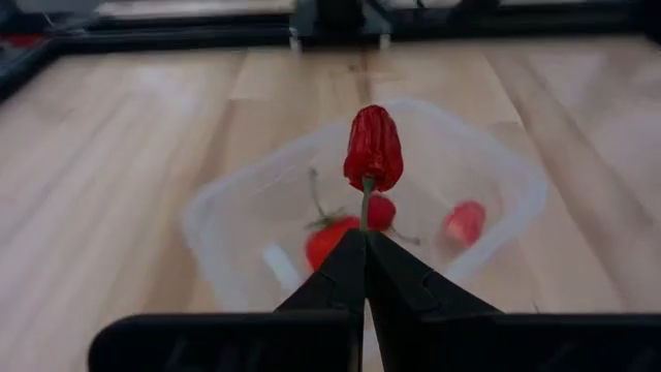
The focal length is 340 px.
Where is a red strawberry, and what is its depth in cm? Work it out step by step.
Position in the image: (465, 221)
Opposite edges: (455, 241), (476, 201)
Size in pixels = √((476 − 455)² + (241 − 201)²) = 45 px
Real size ≈ 2.9 cm
Depth = focal length × real size ÷ size in pixels = 340 × 2.9 ÷ 45 = 21.9 cm
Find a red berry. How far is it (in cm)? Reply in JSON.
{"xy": [322, 242], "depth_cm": 17.9}
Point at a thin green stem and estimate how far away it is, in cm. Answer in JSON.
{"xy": [368, 181], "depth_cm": 11.5}
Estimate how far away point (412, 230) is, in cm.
22.4
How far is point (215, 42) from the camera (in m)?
0.43
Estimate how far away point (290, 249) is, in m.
0.22
